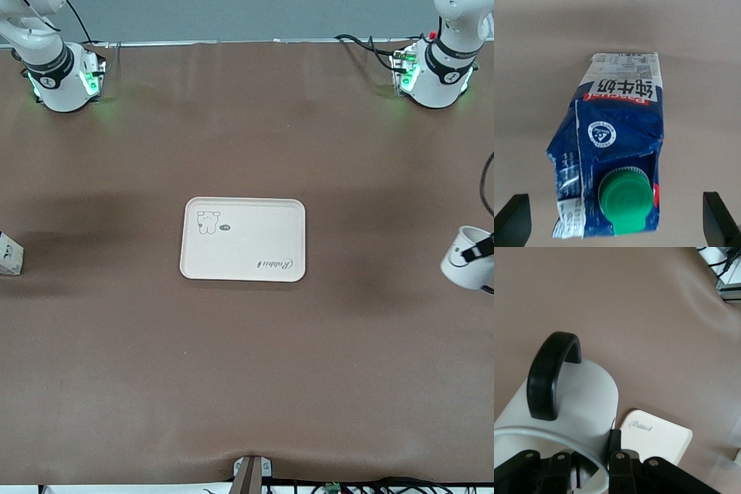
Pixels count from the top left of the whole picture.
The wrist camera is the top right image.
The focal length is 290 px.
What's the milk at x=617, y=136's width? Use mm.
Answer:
Roughly 67 millimeters
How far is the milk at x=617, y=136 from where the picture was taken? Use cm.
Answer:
Roughly 17.5 centimeters
